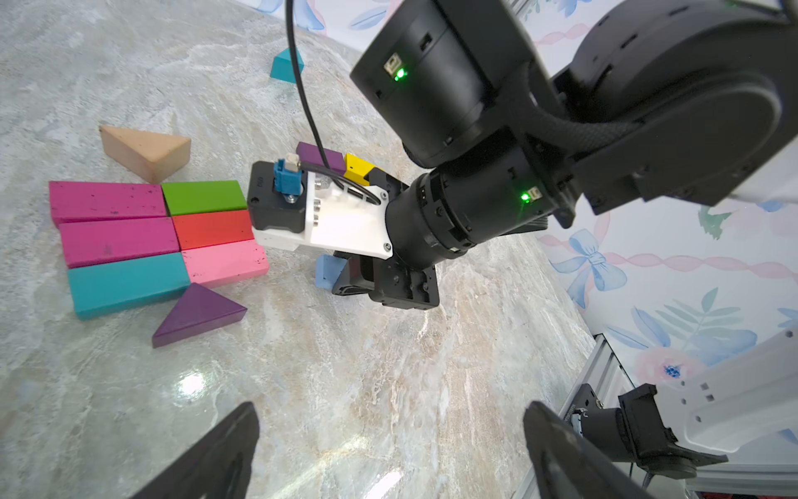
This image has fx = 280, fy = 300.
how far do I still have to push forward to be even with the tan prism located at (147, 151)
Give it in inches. 6.7 in
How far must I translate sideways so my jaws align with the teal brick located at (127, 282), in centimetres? 18.2 cm left
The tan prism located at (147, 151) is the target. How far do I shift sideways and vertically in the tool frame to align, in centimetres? 19.5 cm left; 5.6 cm up
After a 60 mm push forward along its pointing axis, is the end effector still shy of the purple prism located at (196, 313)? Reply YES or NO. YES
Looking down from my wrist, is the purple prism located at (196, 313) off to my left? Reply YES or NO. YES
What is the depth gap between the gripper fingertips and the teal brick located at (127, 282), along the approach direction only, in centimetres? 10.0 cm
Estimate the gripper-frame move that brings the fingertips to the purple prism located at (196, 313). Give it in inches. 5.4 in left; 1.3 in down; 3.7 in forward
